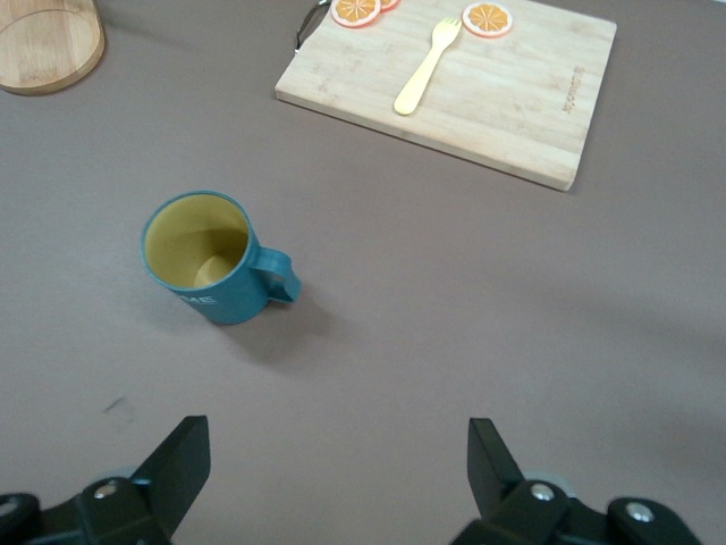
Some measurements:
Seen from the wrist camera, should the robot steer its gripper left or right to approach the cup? left
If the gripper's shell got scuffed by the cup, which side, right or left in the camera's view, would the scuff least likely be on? right
